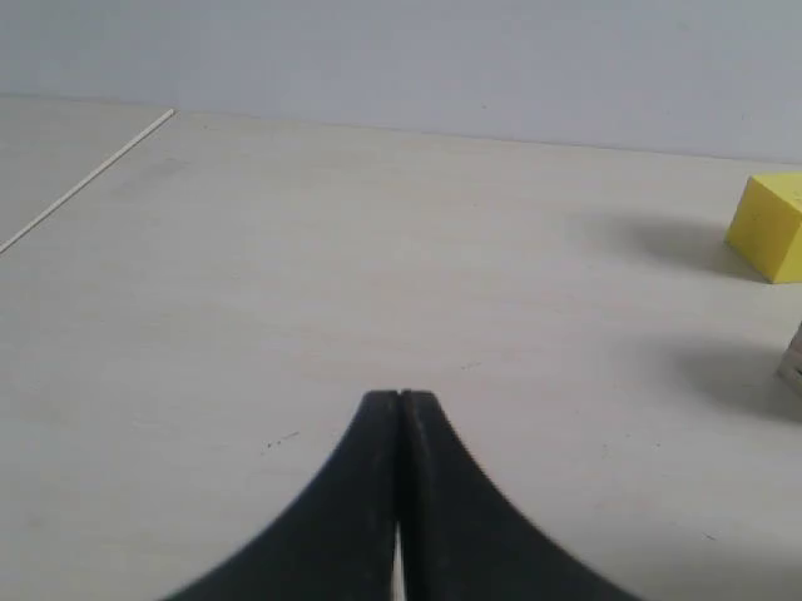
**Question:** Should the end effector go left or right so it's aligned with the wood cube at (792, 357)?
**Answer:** Right

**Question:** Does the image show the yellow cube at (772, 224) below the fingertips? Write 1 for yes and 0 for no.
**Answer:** 0

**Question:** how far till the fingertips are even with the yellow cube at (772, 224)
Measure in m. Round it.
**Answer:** Approximately 0.34m

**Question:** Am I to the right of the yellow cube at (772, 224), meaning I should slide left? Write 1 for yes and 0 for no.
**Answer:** 0

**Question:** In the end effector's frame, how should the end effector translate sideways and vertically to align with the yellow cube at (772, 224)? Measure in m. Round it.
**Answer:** Right: 0.27m; down: 0.06m

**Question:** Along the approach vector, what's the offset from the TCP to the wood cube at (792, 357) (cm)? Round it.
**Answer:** Approximately 23cm

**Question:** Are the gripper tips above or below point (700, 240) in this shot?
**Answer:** Below

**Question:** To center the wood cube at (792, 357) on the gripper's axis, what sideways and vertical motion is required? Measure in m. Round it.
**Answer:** Right: 0.23m; down: 0.11m

